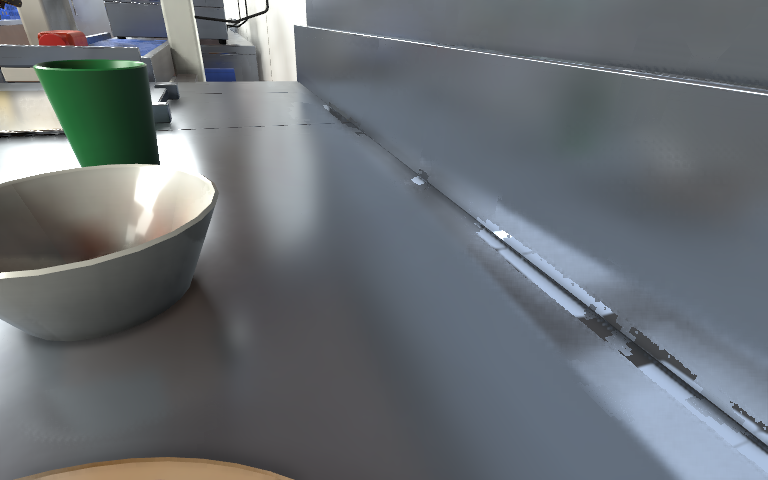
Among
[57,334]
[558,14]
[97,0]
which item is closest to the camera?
[57,334]

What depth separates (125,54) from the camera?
0.869 meters

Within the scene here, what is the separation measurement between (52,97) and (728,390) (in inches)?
17.30

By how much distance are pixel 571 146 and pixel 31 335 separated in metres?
0.285

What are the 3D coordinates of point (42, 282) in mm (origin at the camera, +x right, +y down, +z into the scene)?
(-126, 16, 143)

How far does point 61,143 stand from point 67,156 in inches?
2.23

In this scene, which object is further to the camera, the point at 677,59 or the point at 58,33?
the point at 58,33

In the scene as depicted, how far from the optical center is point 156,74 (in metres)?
0.938

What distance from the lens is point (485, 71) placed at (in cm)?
27.0

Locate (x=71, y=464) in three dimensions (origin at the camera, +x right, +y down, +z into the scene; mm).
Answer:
(-106, 76, 131)

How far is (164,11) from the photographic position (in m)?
1.225

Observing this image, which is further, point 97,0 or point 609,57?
point 97,0

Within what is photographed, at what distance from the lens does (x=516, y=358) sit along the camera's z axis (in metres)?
0.182

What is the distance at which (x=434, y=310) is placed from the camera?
0.210 metres

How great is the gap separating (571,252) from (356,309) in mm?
126

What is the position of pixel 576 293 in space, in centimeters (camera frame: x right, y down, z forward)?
(11.0, 3.1, 22.3)

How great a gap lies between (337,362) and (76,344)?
120 millimetres

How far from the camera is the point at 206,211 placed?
189 millimetres

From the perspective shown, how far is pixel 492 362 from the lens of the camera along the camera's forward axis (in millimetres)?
179

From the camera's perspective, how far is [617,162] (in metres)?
0.187

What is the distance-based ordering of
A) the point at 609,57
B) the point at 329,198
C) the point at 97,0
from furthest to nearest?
the point at 97,0 > the point at 329,198 > the point at 609,57

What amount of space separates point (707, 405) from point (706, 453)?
1.05 inches
